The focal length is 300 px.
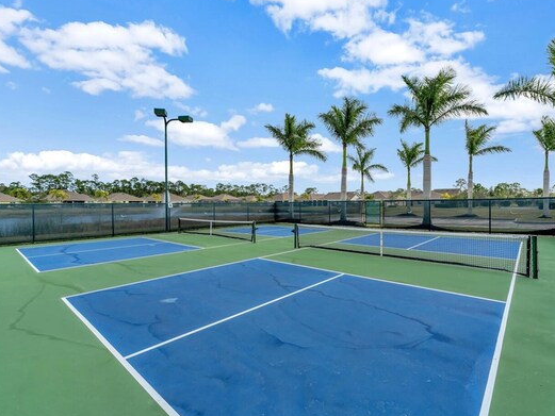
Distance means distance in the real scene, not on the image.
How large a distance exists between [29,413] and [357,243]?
12222 millimetres

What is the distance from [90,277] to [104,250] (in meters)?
4.98

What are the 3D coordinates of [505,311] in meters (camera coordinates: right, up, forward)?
(4.02, -1.82, 4.98)

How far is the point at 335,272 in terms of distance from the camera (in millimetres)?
8048

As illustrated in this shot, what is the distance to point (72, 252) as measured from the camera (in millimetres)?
12523

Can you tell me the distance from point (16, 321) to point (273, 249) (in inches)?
309

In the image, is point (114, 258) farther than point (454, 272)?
Yes

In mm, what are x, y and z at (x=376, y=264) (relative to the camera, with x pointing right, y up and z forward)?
(3057, -1732, 8991)

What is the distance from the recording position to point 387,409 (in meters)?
2.76

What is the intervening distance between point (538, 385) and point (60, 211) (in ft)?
62.7

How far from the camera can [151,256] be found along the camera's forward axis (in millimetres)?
11065

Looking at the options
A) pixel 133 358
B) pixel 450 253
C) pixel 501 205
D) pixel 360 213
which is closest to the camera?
pixel 133 358

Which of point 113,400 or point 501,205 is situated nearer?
point 113,400

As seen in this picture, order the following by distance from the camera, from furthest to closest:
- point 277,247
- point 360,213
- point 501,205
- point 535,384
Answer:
point 360,213 → point 501,205 → point 277,247 → point 535,384

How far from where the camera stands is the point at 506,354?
11.8 ft

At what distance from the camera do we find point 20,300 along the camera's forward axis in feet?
21.6

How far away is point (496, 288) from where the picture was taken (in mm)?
6264

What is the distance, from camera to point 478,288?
6.30 meters

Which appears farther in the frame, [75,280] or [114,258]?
[114,258]

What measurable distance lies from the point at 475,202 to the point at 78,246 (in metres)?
20.8

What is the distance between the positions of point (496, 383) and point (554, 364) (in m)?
1.02

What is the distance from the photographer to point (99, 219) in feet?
57.1

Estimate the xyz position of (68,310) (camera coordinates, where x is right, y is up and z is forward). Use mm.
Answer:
(-3800, -1887, 5875)
